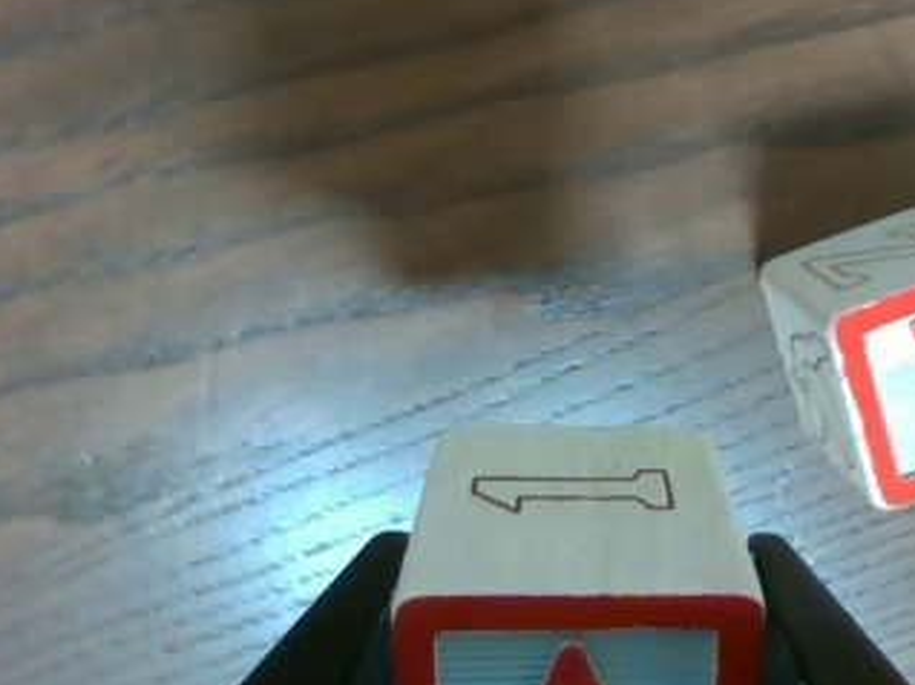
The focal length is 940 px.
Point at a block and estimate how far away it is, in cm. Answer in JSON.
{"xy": [579, 620], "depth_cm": 7.3}
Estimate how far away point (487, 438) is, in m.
0.10
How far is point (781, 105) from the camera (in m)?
0.14
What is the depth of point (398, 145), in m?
0.14
